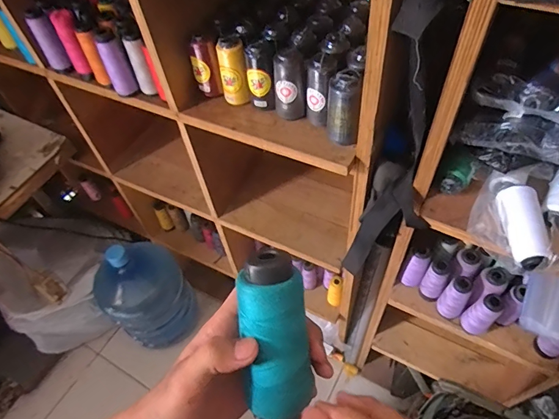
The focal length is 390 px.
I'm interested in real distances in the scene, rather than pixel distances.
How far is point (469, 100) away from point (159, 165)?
809 millimetres

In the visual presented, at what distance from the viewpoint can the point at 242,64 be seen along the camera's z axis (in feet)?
2.031

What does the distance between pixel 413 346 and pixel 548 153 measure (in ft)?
2.311

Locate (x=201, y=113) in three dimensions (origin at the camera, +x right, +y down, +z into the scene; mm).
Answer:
(-136, -169, 691)

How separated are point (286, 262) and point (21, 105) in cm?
122.6

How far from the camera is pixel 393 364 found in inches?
48.06

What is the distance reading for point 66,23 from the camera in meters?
0.684

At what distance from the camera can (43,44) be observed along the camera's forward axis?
74.0cm

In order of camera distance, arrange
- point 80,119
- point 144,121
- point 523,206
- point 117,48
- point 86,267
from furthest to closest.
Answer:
point 86,267, point 144,121, point 80,119, point 117,48, point 523,206

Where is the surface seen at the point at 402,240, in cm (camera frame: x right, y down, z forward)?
(21.8, 5.4, 68.4)

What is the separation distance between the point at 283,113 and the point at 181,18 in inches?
8.27

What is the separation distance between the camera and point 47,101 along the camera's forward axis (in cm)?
117.8

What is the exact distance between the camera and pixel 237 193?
0.981 meters

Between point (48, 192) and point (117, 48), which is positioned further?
point (48, 192)

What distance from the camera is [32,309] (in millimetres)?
1240

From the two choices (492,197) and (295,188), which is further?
(295,188)

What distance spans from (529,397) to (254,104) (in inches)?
31.67

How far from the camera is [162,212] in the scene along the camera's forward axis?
3.953ft

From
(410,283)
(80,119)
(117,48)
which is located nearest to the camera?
(117,48)

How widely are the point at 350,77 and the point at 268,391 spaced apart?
1.350 feet

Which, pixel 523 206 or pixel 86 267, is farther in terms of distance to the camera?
pixel 86 267

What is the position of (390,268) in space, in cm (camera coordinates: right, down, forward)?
(22.0, 11.7, 77.3)

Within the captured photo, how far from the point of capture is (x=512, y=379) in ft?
3.061
